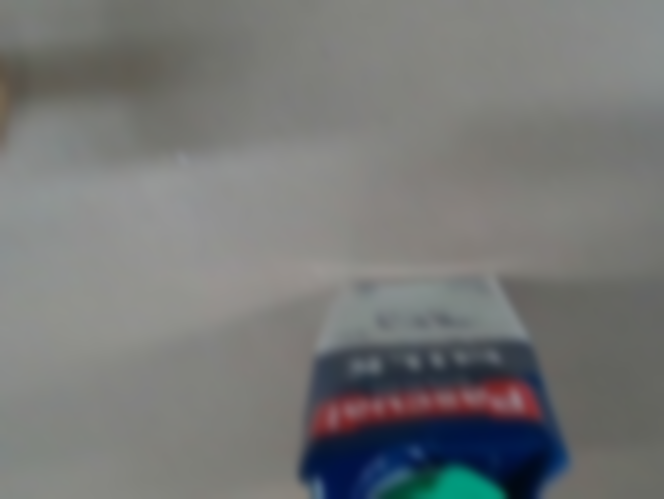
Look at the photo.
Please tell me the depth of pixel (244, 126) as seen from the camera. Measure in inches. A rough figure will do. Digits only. 13
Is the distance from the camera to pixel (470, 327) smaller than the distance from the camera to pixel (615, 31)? yes
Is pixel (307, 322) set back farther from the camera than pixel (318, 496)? yes
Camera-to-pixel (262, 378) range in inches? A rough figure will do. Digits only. 14
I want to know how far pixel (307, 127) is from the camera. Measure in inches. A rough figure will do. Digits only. 13
